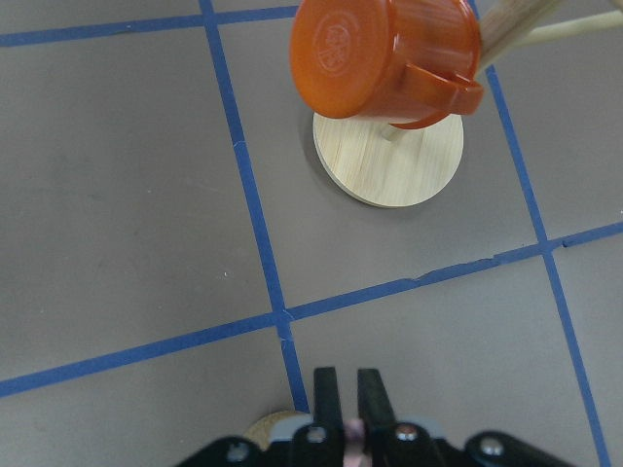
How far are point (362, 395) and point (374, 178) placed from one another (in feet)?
0.762

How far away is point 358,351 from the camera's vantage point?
0.343 metres

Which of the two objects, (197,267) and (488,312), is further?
(488,312)

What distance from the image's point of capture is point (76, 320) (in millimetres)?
304

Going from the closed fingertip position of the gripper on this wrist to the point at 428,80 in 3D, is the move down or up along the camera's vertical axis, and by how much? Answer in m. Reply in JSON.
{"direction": "up", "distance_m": 0.125}

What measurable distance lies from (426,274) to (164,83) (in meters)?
0.252

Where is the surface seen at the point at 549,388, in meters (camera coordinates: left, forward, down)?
(-0.194, 0.374, 0.132)

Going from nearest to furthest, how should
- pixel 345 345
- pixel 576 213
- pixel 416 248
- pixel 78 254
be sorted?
pixel 78 254
pixel 345 345
pixel 416 248
pixel 576 213

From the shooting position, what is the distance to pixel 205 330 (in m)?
0.322

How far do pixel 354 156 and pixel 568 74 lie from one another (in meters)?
0.237

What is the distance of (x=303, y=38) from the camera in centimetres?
22.0

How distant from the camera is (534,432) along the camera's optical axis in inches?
14.40

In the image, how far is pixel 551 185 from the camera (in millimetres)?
402

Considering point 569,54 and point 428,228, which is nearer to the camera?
point 428,228

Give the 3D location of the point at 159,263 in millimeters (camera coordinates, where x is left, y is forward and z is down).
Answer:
(113, 321, 23)

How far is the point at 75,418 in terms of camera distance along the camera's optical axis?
0.972 ft

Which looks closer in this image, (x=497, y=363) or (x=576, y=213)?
(x=497, y=363)

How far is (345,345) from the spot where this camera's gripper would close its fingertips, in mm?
184

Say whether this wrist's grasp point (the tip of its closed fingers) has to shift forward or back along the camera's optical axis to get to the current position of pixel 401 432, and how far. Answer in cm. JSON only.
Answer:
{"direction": "back", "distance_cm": 4.7}

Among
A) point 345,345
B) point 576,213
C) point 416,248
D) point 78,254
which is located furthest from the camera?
point 576,213

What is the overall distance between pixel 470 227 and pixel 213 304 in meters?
0.218

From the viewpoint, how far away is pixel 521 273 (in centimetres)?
38.3

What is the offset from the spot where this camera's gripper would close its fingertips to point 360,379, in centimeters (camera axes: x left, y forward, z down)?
(-0.4, -1.0, -1.0)

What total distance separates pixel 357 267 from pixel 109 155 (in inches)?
7.92

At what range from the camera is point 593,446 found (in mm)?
376

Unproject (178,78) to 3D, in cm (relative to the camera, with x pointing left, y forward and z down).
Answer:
(10.5, 34.2, -11.6)

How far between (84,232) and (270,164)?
14.0 centimetres
